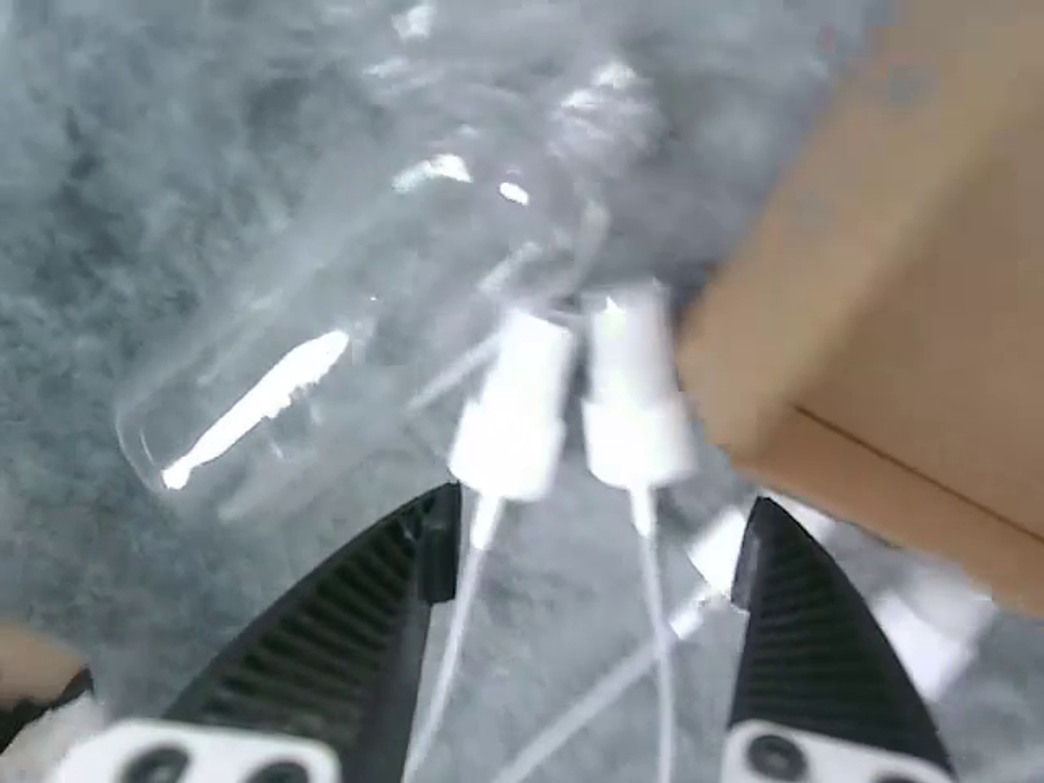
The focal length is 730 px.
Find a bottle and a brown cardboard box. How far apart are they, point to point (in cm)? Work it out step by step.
Bottle: at (361, 317), depth ~ 16.5 cm
Brown cardboard box: at (860, 358), depth ~ 16.7 cm
Offset across the image ~ 11.3 cm
Depth offset = 16.7 - 16.5 = 0.2 cm
Distance = sqrt(offset across the image**2 + depth offset**2) = sqrt(11.3**2 + 0.2**2) = 11.3 cm
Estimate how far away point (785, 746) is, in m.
0.075
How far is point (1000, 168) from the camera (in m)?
0.151
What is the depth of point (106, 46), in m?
0.144
